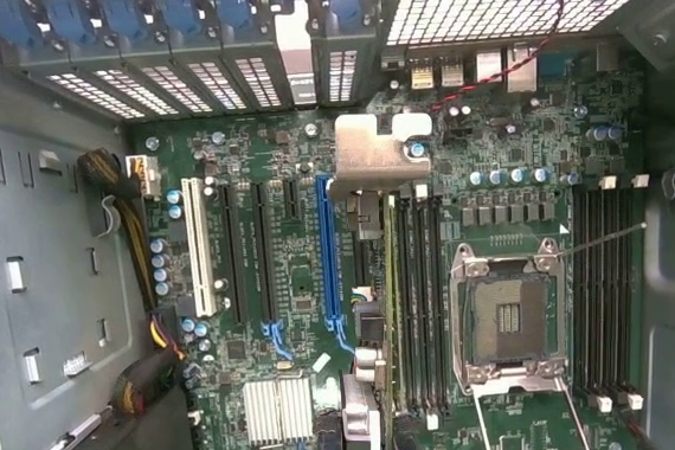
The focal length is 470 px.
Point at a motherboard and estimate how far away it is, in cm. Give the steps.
Location: (269, 265)
Edges: (154, 277), (641, 277)
Size in pixels = 641 - 154 = 487 px
Real size: about 31.8 cm
Depth = focal length * real size / size in pixels = 470 * 31.8 / 487 = 30.7 cm
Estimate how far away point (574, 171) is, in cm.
29.7
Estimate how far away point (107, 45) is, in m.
0.18
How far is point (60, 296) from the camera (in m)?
0.21
